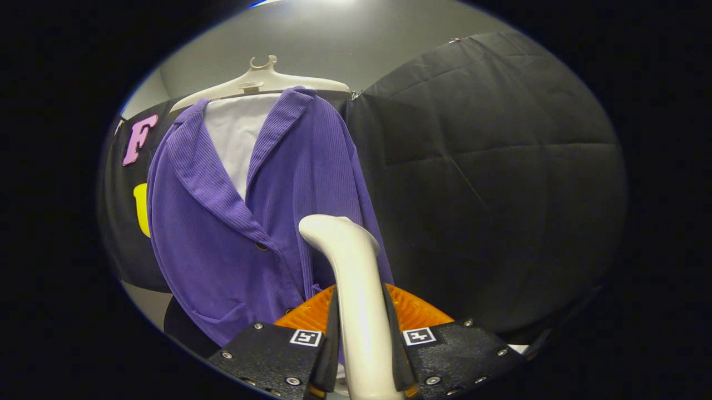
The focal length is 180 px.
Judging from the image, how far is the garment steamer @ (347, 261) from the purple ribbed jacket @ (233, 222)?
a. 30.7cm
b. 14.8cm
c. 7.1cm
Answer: b
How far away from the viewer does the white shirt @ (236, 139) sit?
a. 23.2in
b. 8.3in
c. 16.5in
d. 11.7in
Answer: b
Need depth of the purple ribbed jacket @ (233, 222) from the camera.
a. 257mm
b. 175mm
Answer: b
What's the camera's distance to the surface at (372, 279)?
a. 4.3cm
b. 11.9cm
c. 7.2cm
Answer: b
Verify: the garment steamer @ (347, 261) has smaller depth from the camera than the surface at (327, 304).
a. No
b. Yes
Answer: a
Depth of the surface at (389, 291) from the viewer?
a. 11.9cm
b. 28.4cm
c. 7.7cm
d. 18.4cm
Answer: a
